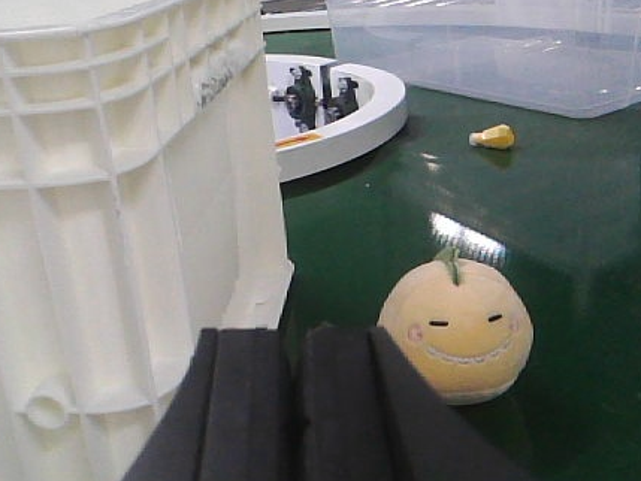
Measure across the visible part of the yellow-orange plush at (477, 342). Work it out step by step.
Physical span ≈ 7.1 cm
Edge pixels: (413, 269), (513, 384)
Apparent span = √((513 - 413)² + (384 - 269)²) = 152 px
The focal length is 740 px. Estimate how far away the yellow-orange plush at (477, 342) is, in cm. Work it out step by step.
Distance from the camera = focal length × physical span / apparent span = 740 × 7.1 / 152 = 34.6 cm
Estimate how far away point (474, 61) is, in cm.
98.4
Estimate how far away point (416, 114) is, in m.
0.942
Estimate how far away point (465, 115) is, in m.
0.909
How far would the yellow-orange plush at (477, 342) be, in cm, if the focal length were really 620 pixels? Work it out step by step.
Distance from the camera = focal length × physical span / apparent span = 620 × 7.1 / 152 = 29.0 cm
